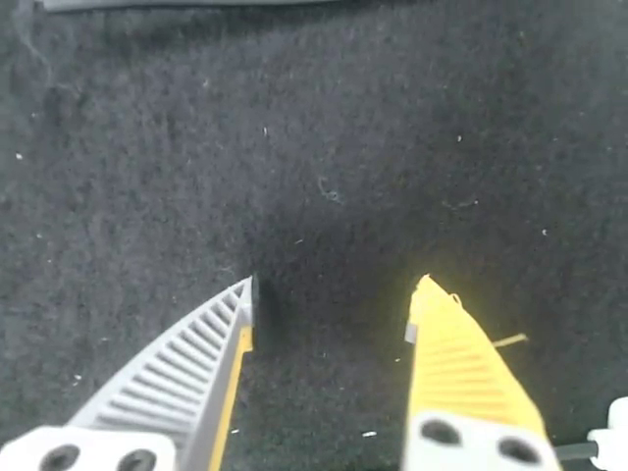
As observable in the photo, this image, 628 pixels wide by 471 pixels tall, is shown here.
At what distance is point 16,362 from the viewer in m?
0.122

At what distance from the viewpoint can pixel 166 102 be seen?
0.114 metres

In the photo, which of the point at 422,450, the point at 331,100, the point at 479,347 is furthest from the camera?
the point at 331,100

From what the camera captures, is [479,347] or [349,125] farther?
[349,125]

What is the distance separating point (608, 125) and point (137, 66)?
0.128m

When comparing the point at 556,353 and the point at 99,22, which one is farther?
the point at 556,353

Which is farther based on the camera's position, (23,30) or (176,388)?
(23,30)

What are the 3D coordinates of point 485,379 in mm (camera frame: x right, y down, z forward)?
(36, 29, 87)

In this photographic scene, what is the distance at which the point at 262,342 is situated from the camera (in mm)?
127

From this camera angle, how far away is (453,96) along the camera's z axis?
0.120 m

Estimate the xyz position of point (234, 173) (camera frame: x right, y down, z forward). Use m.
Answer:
(-0.018, -0.015, 0.118)

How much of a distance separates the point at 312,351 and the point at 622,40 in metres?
0.121

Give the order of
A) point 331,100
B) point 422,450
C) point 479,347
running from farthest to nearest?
point 331,100 > point 479,347 > point 422,450

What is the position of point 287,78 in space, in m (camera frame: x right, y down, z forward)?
(-0.004, -0.039, 0.115)

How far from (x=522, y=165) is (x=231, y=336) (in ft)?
0.298

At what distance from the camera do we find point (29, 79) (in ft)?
0.362

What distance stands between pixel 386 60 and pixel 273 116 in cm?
3.3

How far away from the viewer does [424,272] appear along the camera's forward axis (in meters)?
0.128

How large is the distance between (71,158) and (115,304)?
0.131ft

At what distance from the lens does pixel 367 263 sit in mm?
126

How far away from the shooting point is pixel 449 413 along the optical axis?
0.250 ft

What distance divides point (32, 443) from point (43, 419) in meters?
0.069

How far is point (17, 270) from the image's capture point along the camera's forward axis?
0.387 ft
